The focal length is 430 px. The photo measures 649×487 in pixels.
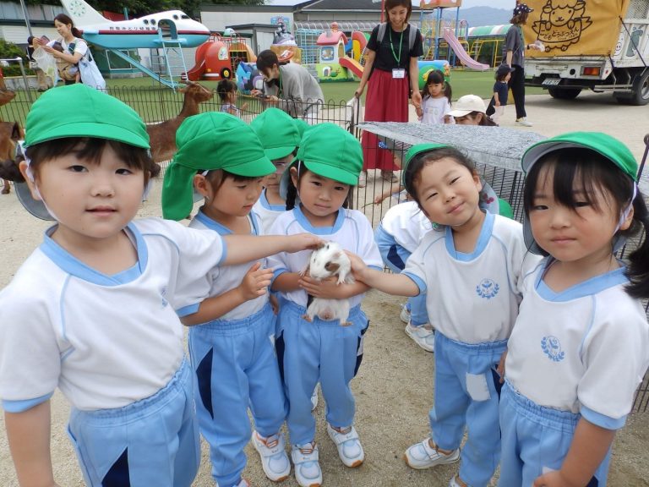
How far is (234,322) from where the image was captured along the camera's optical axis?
1712mm

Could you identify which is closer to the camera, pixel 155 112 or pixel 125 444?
pixel 125 444

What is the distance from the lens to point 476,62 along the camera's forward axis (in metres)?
25.2

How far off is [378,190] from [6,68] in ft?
66.3

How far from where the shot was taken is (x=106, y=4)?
31531 mm

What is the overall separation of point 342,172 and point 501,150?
1030 mm

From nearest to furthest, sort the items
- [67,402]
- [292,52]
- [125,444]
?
[125,444], [67,402], [292,52]

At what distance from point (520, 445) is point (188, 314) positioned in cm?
120

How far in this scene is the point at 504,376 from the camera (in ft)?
5.00

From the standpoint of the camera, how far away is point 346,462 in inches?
82.4

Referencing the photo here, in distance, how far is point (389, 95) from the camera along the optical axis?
5.66 meters

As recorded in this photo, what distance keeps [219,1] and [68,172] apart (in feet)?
174

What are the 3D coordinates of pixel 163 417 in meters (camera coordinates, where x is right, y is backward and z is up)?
(-0.48, -1.29, -0.52)

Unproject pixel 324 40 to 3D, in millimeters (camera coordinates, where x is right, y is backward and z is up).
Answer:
(21, -21719, 10190)

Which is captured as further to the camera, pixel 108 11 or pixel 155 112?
pixel 108 11

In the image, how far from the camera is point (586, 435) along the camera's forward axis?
119cm

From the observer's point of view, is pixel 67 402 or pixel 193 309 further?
pixel 67 402

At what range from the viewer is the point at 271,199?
2.50 metres

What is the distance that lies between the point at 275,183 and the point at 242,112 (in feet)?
18.4

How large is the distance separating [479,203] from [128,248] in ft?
4.26

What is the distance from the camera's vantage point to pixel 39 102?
3.51 feet

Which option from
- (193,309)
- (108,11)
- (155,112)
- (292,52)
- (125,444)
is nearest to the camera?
(125,444)

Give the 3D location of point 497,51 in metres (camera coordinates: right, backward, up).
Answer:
(11.71, -29.36, 13.03)
